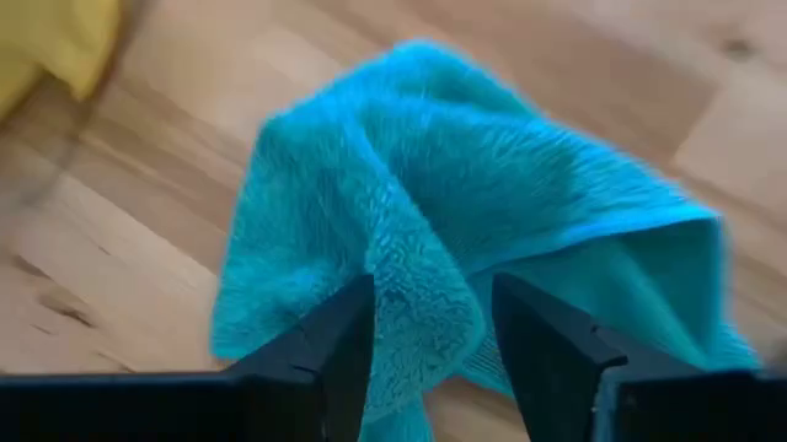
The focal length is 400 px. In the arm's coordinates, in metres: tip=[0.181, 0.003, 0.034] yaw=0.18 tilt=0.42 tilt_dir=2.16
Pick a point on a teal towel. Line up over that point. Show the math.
Teal towel: pixel (467, 210)
Where the gripper would land: (441, 285)
Offset right in the image ≈ 0.007 m
Offset up in the image ≈ 0.022 m
Image right, in the arm's axes = (cos(yaw), sin(yaw)) = (cos(0.18), sin(0.18)) = (0.984, 0.179)
Image up, in the arm's axes = (-sin(yaw), cos(yaw)) = (-0.179, 0.984)
Move = offset right · image right + offset up · image up = 0.007 · (0.984, 0.179) + 0.022 · (-0.179, 0.984) = (0.003, 0.023) m
Target = tip + move = (0.181, 0.003) + (0.003, 0.023) = (0.184, 0.026) m
Length of the move = √(0.003² + 0.023²) = 0.023 m
Lined up before moving (within 0.02 m)? 0.023 ≥ 0.02, so no
